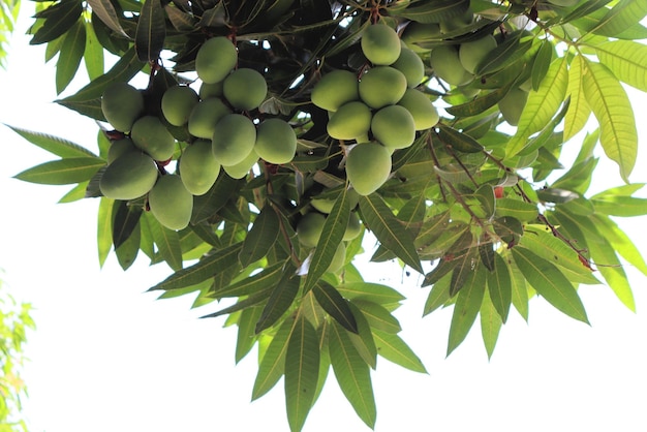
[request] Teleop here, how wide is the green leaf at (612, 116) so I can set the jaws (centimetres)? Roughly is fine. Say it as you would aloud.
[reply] Five centimetres
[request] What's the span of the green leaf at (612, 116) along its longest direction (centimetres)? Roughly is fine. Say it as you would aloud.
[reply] Eighteen centimetres
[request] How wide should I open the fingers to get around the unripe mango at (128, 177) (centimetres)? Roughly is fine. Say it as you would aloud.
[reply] Eight centimetres
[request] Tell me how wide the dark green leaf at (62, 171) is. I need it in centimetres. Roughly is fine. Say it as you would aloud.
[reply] Four centimetres
